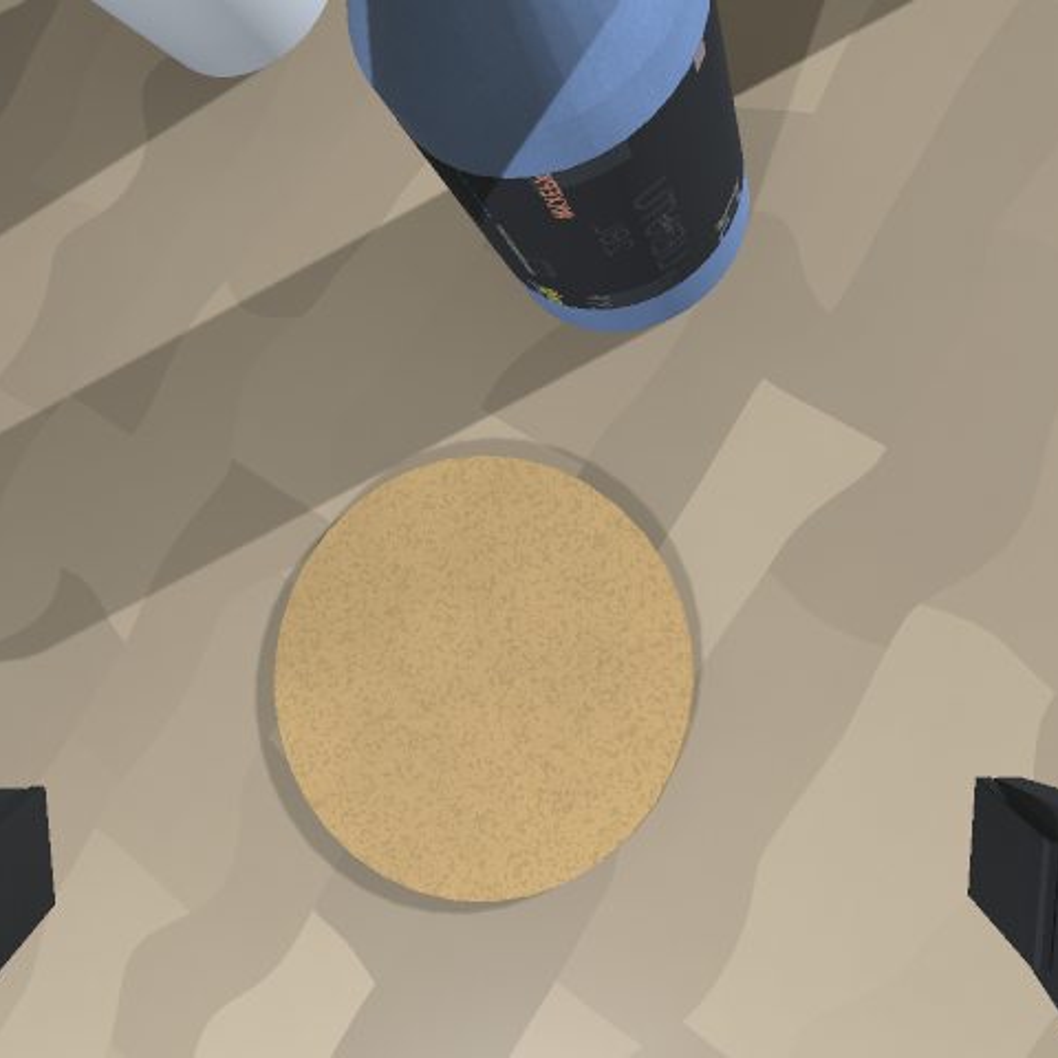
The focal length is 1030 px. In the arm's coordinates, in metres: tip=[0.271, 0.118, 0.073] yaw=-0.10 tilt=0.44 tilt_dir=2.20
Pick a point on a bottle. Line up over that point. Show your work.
Bottle: at (574, 142)
Where the gripper would land: (650, 779)
Gap right in the picture ≈ 0.004 m
Gap up in the picture ≈ 0.101 m
Picture right, in the arm's axes = (cos(yaw), sin(yaw)) = (cos(-0.10), sin(-0.10)) = (0.995, -0.100)
Picture up, in the arm's axes = (-sin(yaw), cos(yaw)) = (0.100, 0.995)
Move = gap right × picture right + gap up × picture up = 0.004 × (0.995, -0.100) + 0.101 × (0.100, 0.995) = (0.014, 0.100) m
Target = tip + move = (0.271, 0.118) + (0.014, 0.100) = (0.285, 0.218) m
Distance to move = √(0.014² + 0.100²) = 0.101 m
Lined up before the move (within 0.02 m)? 0.101 ≥ 0.02, so no
